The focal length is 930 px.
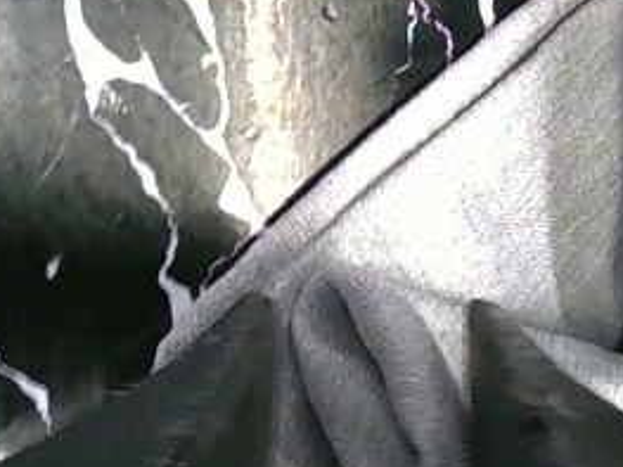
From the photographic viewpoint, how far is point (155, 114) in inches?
5.84

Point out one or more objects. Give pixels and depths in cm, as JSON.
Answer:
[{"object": "napkin", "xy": [458, 219], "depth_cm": 18.7}]

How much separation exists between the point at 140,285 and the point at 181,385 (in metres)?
0.05

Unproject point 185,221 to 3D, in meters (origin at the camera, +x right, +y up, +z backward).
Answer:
(-0.020, 0.002, -0.156)

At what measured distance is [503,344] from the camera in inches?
4.95

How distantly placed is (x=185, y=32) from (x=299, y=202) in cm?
3.7

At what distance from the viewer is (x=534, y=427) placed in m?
0.10

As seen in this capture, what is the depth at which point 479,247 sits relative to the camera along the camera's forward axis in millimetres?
191

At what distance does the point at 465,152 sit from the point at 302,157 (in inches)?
1.49

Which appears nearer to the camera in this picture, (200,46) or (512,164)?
(200,46)

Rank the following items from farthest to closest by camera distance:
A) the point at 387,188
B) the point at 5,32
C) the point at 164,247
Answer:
the point at 387,188 → the point at 164,247 → the point at 5,32

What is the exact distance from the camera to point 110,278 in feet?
0.49

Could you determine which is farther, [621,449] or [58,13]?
[58,13]

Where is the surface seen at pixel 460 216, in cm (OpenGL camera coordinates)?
(3.1, 0.3, -18.7)

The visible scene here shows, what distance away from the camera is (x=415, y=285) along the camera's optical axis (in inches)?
7.16

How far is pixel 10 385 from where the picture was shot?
14.5 centimetres

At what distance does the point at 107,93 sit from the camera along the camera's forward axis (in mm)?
143
